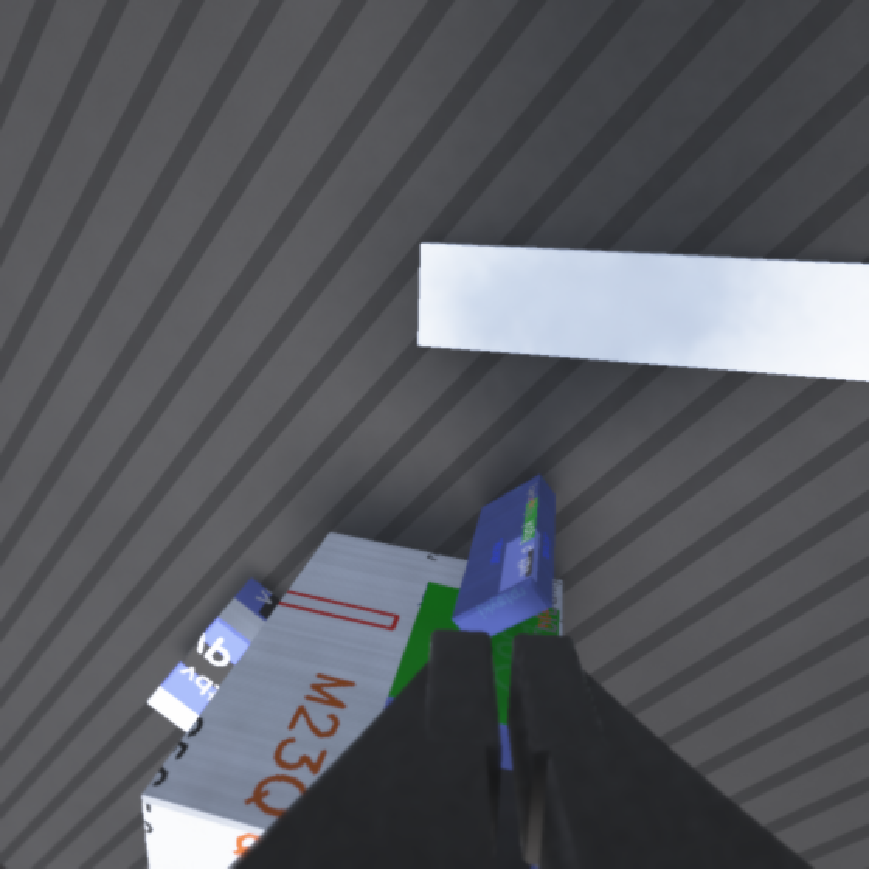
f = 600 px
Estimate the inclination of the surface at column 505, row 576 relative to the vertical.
~0 deg
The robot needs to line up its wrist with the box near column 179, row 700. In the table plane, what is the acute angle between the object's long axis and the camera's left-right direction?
~51 deg
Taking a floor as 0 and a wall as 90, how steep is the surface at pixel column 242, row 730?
~90 deg
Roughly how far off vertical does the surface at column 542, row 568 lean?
~0 deg
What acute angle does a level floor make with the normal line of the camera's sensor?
~66 deg
